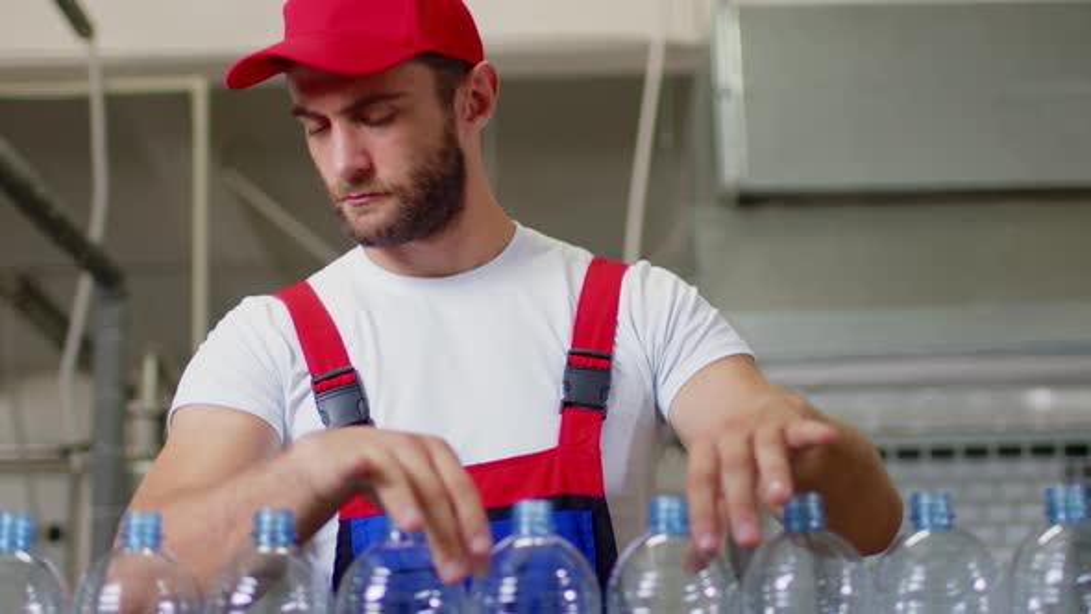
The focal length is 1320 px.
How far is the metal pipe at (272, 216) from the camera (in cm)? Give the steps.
Endpoints: (223, 171), (333, 260)
Physical span ≈ 43.6 cm
Span in pixels = √((333 - 223)² + (260 - 171)²) = 141 px
Distance from the camera = focal length · physical span / span in pixels = 1320 · 43.6 / 141 = 408.2 cm
